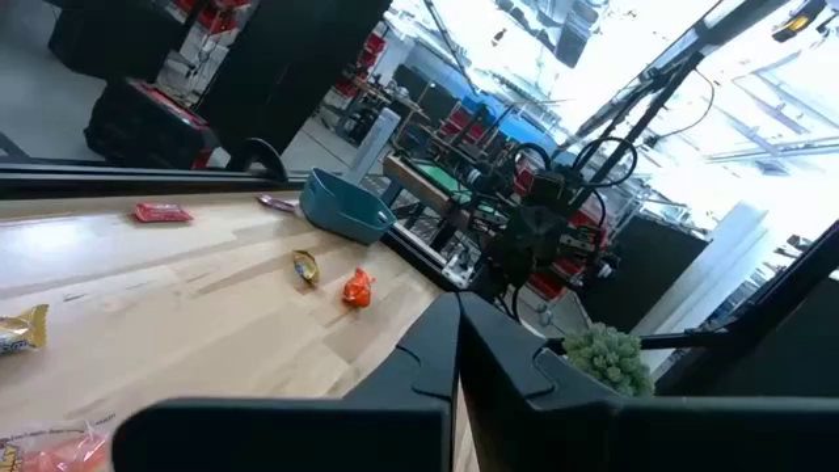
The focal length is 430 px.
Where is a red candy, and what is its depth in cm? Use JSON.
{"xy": [150, 211], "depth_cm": 40.7}
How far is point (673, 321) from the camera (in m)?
4.351
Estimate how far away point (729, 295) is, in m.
4.061
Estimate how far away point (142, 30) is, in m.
2.965
